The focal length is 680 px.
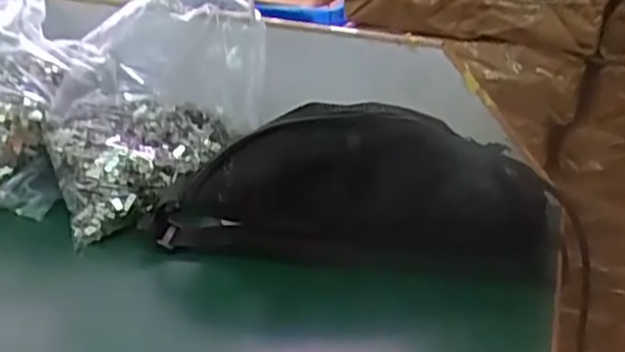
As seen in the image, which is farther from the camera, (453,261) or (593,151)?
(593,151)

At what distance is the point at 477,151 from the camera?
525mm

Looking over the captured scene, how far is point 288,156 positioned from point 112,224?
15.5cm

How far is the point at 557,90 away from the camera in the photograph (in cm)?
123.6

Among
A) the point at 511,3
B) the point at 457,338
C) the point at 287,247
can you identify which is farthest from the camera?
the point at 511,3

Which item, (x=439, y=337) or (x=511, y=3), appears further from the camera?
(x=511, y=3)

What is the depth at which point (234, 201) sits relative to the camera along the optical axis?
51.0 cm

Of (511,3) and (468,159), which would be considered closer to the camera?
(468,159)

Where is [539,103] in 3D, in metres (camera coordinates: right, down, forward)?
(0.411, -0.132, 1.237)

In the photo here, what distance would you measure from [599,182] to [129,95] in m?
0.99

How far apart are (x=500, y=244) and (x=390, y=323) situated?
10.8cm

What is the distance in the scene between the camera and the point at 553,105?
124.7 centimetres

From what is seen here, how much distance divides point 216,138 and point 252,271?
15.3 cm

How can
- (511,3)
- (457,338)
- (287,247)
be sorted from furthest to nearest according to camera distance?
(511,3)
(457,338)
(287,247)

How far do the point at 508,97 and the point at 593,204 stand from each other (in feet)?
0.95

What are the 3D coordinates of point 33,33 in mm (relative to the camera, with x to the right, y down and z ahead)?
(-253, -130, 621)

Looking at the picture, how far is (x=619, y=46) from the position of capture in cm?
118.3

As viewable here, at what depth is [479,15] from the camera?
121.3 centimetres

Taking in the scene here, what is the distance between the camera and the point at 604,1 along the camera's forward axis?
114.8 cm

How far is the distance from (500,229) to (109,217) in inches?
12.10

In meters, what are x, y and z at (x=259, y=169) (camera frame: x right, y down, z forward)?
(-0.038, -0.005, 0.496)

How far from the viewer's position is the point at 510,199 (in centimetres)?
54.2

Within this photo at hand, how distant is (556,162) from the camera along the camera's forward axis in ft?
4.26
